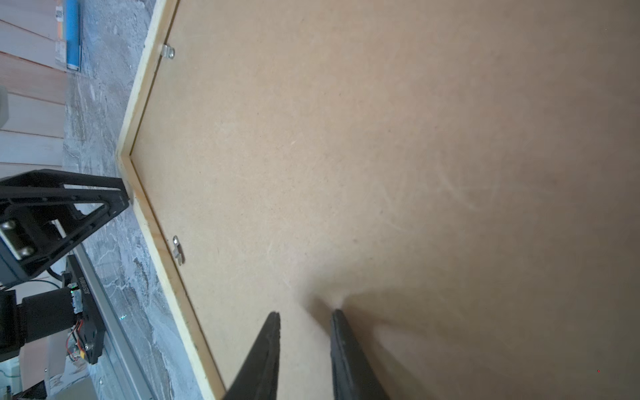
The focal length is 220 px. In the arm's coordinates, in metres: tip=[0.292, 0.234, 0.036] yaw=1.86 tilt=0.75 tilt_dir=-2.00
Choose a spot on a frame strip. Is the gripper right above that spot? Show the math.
Frame strip: pixel (166, 280)
Where the gripper would land: (317, 311)
Gap right in the image ≈ -0.143 m
Gap up in the image ≈ -0.014 m, ignoring height (the point only appears above the landing spot because of the viewpoint)
Image right, in the arm's axes = (cos(yaw), sin(yaw)) = (cos(1.86), sin(1.86)) = (-0.285, 0.958)
Image up, in the arm's axes = (-sin(yaw), cos(yaw)) = (-0.958, -0.285)
Move = gap right × image right + gap up × image up = -0.143 × (-0.285, 0.958) + (-0.014) × (-0.958, -0.285) = (0.054, -0.133) m
Target = tip + move = (0.292, 0.234) + (0.054, -0.133) = (0.346, 0.101) m
Length of the move = √(0.054² + (-0.133)²) = 0.144 m
Lined up (within 0.02 m)? 0.144 ≥ 0.02, so no
